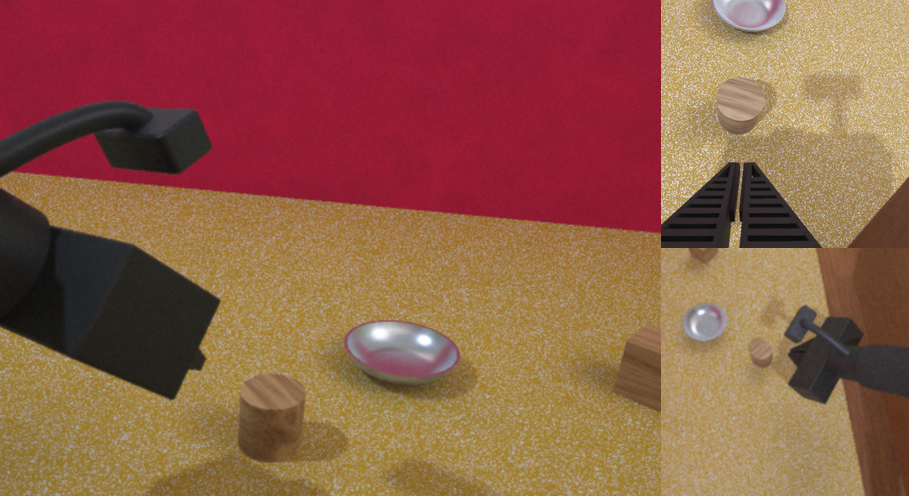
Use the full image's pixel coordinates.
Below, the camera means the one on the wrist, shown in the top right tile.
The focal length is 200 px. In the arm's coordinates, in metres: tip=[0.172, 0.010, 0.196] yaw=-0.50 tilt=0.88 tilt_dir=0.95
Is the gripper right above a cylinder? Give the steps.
Cylinder: pixel (739, 105)
Where the gripper would land, going straight down: (735, 181)
Error right in the picture ≈ -0.001 m
Error up in the picture ≈ 0.064 m
Picture right, in the arm's axes = (cos(yaw), sin(yaw)) = (cos(-0.50), sin(-0.50)) = (0.878, -0.479)
Picture up, in the arm's axes = (-sin(yaw), cos(yaw)) = (0.479, 0.878)
Move = error right × picture right + error up × picture up = -0.001 × (0.878, -0.479) + 0.064 × (0.479, 0.878) = (0.030, 0.057) m
New position = tip + move = (0.172, 0.010) + (0.030, 0.057) = (0.202, 0.067) m
Length of the move = √(0.030² + 0.057²) = 0.064 m
Lined up (within 0.02 m)? 0.064 ≥ 0.02, so no
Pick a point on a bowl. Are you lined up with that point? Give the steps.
Bowl: pixel (748, 3)
Where the gripper would land, going straight down: (735, 181)
Error right in the picture ≈ 0.008 m
Error up in the picture ≈ 0.253 m
Picture right, in the arm's axes = (cos(yaw), sin(yaw)) = (cos(-0.50), sin(-0.50)) = (0.878, -0.479)
Picture up, in the arm's axes = (-sin(yaw), cos(yaw)) = (0.479, 0.878)
Move = error right × picture right + error up × picture up = 0.008 × (0.878, -0.479) + 0.253 × (0.479, 0.878) = (0.128, 0.218) m
New position = tip + move = (0.172, 0.010) + (0.128, 0.218) = (0.300, 0.228) m
Length of the move = √(0.128² + 0.218²) = 0.253 m
Lined up (within 0.02 m)? 0.253 ≥ 0.02, so no
